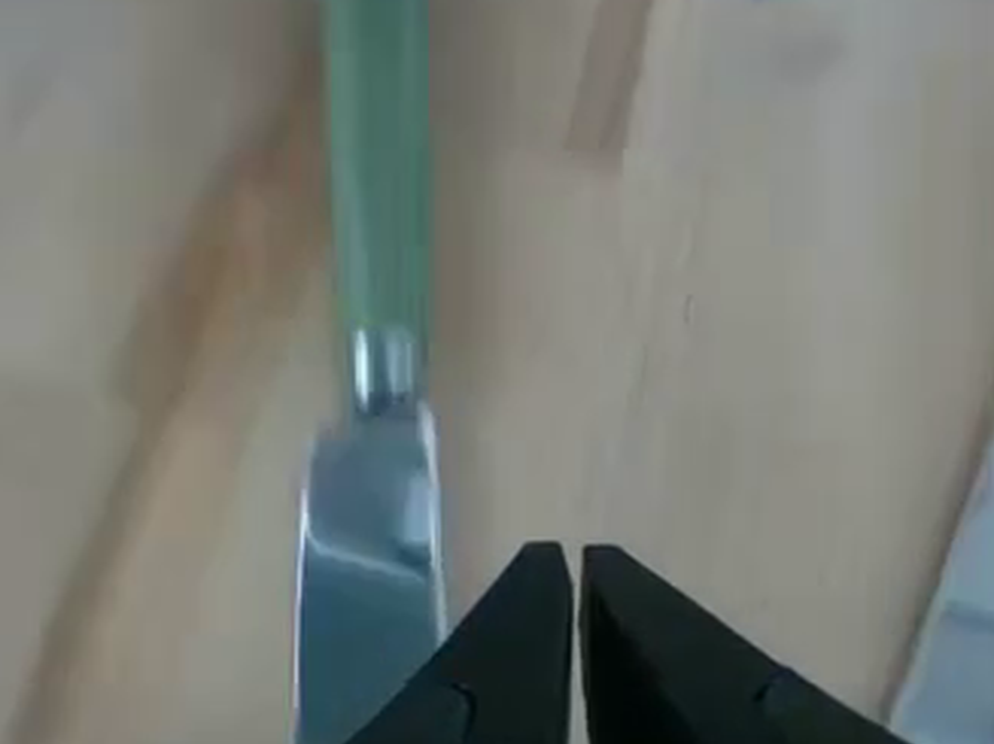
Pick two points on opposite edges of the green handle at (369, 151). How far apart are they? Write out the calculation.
Actual size ≈ 1.7 cm
Endpoints: (330, 152), (431, 151)
Size in pixels = sqrt((431 - 330)^2 + (152 - 151)^2) = 101 px
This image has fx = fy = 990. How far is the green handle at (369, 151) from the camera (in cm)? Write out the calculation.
Depth = focal length * actual size / size in pixels = 990 * 1.7 / 101 = 16.7 cm
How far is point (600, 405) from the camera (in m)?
0.148
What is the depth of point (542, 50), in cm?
17.9
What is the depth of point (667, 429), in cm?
14.8
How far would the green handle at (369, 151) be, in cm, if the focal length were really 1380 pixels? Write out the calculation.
Depth = focal length * actual size / size in pixels = 1380 * 1.7 / 101 = 23.2 cm
